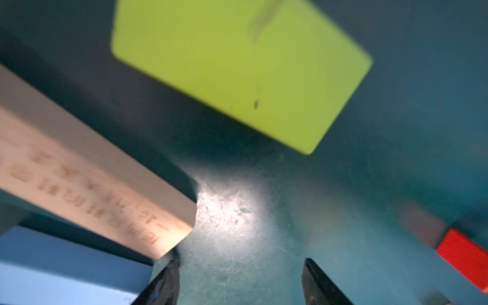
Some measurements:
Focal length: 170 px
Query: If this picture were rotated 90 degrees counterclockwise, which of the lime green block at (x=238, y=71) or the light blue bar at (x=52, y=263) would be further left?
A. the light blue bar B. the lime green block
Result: B.
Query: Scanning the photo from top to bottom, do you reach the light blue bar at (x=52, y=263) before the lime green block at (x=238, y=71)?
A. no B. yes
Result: A.
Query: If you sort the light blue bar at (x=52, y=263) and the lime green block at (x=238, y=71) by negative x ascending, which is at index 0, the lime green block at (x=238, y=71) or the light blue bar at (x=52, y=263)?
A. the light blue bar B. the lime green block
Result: B.
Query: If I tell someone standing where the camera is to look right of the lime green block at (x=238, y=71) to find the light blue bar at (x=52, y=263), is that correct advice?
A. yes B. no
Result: B.
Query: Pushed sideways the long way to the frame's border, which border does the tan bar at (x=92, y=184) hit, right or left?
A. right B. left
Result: A.
